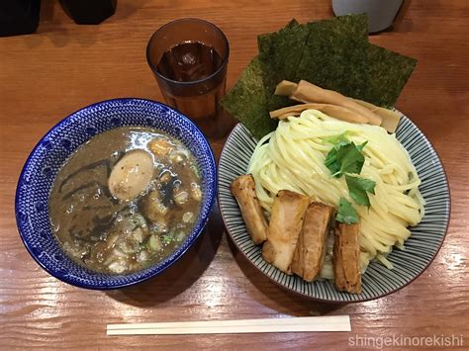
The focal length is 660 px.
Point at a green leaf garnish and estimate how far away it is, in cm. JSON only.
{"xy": [345, 158], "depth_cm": 56.3}
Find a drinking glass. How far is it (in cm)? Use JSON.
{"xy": [191, 68], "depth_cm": 64.5}
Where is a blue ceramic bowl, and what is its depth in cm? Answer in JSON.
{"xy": [64, 148], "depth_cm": 61.1}
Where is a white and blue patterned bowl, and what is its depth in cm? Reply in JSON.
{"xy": [375, 270], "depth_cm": 56.3}
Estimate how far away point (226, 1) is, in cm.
75.3
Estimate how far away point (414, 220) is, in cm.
57.9
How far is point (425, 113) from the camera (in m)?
0.67
